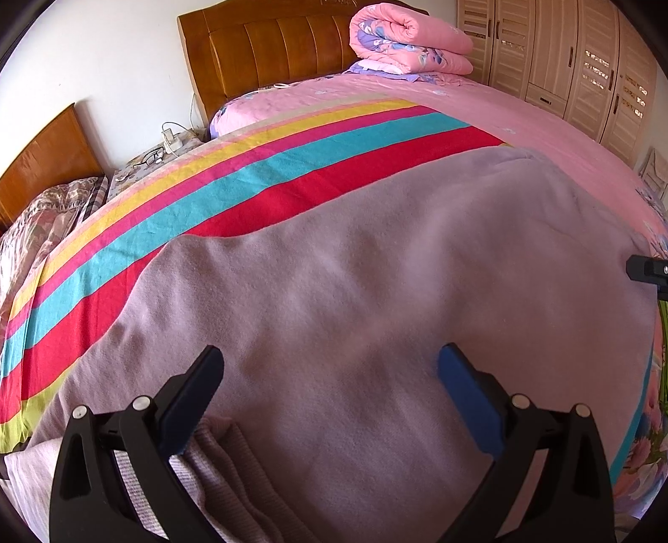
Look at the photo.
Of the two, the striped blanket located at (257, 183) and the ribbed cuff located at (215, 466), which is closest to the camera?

ribbed cuff

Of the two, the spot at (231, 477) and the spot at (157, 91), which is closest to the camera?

spot at (231, 477)

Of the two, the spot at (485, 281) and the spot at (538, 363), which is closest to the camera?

spot at (538, 363)

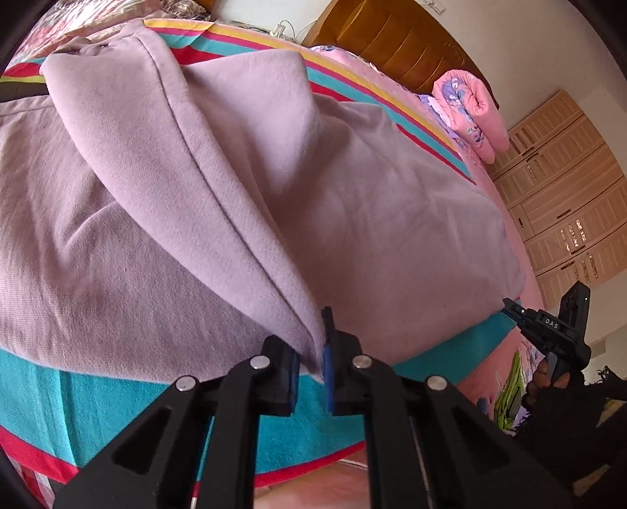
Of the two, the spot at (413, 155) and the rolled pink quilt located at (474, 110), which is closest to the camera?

spot at (413, 155)

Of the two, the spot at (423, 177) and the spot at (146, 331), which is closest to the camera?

spot at (146, 331)

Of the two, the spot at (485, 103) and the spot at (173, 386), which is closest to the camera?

spot at (173, 386)

